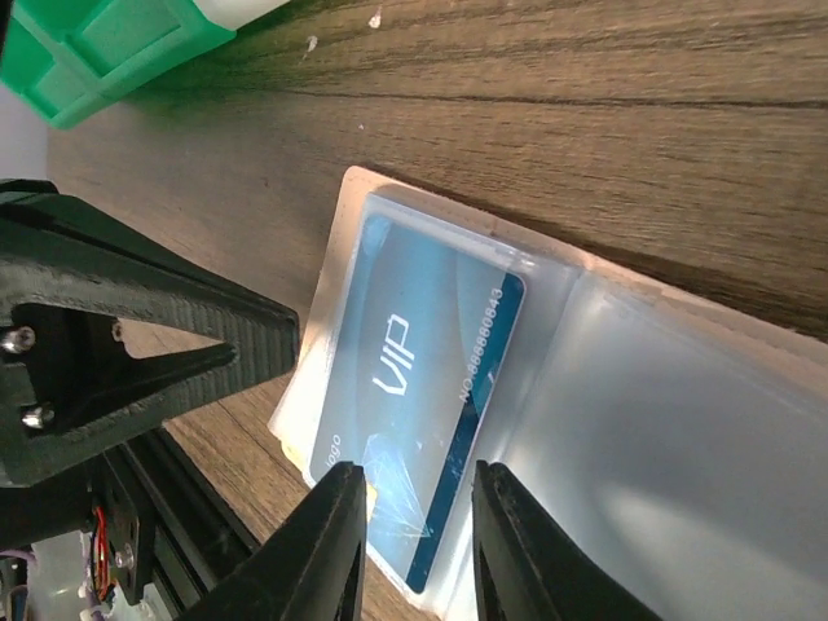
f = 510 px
If this image were split down the middle into two tiles, which tile would hold the part of the green compartment tray located at <75, 54>, right or left? Return JSON.
Answer: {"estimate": "left"}
Tapping the green compartment tray located at <75, 54> on its right edge sends it which way, toward the centre or away from the centre of the image? Return JSON.
Answer: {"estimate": "away from the centre"}
